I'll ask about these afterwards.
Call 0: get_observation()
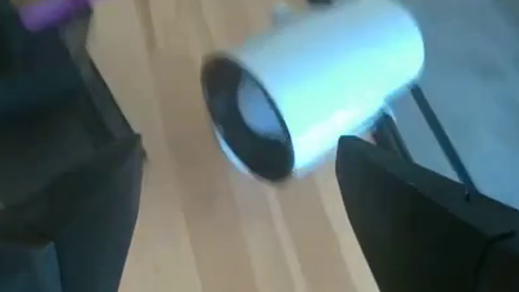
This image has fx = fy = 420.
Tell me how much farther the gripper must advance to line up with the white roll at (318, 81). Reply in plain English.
Around 6.5 inches forward.
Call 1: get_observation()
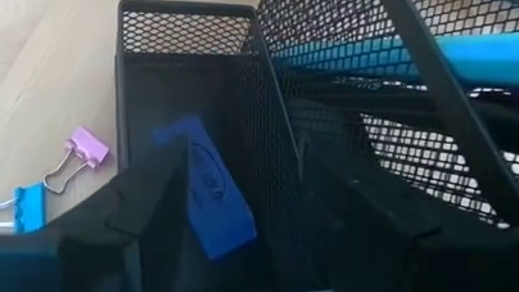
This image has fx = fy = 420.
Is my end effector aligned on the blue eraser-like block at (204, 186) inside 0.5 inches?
no
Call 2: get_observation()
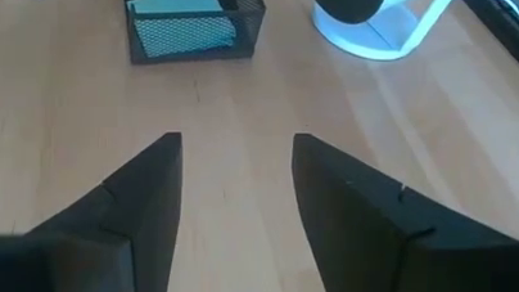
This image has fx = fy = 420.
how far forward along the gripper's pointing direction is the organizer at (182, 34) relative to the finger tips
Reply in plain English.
8.8 inches along the approach axis.
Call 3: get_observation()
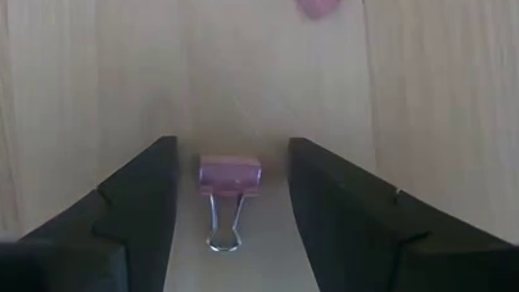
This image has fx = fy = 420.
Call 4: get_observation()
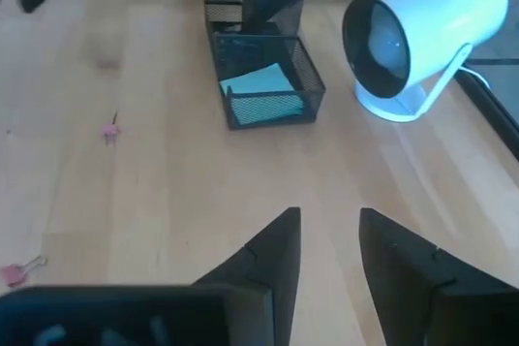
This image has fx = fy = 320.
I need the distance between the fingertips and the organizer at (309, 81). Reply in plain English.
Looks like 11.2 inches.
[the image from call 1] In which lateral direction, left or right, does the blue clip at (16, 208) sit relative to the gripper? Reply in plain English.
Left!
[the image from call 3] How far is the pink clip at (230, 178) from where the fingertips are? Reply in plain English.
0.6 inches away.
